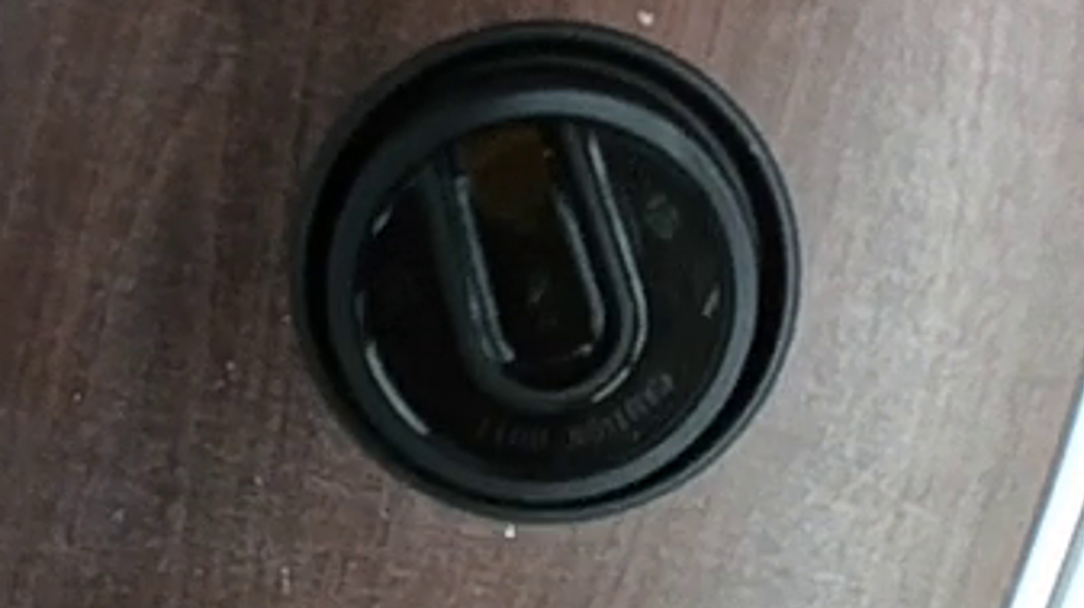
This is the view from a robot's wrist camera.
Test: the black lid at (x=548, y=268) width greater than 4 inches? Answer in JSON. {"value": false}
